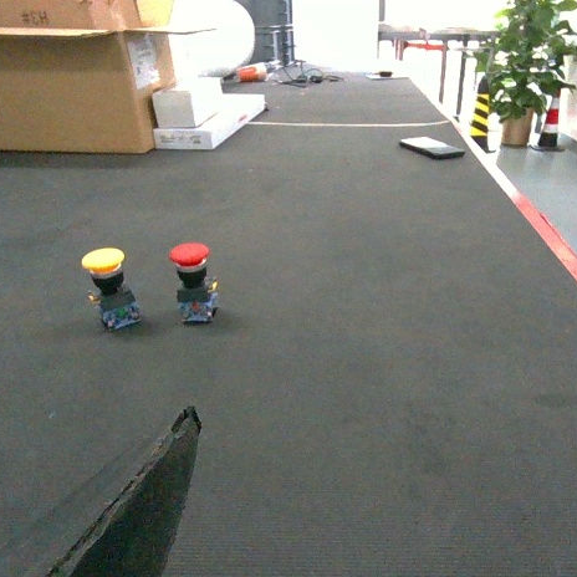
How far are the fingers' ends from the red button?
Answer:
43.0 centimetres from the fingertips.
